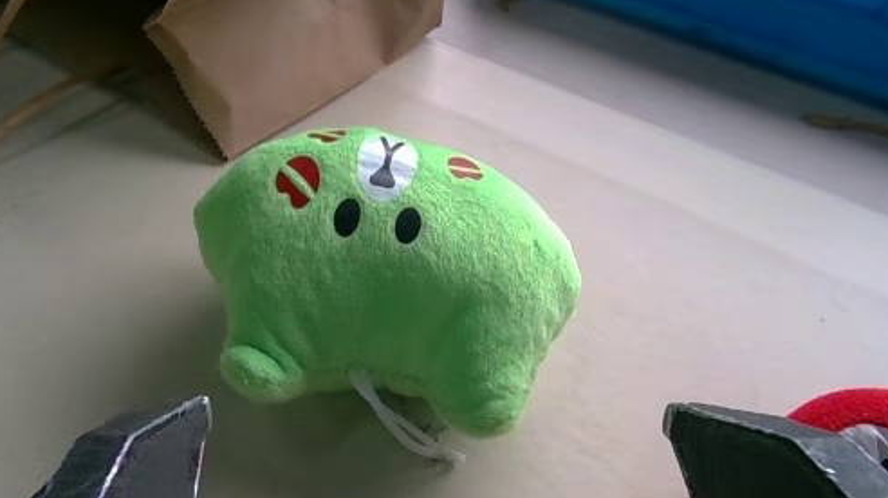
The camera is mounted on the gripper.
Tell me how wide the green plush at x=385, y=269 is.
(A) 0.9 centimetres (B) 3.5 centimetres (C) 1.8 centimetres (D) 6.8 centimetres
(D) 6.8 centimetres
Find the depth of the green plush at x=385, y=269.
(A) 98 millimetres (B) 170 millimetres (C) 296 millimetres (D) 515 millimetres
(B) 170 millimetres
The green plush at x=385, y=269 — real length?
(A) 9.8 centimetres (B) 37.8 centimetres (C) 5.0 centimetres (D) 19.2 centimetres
(A) 9.8 centimetres
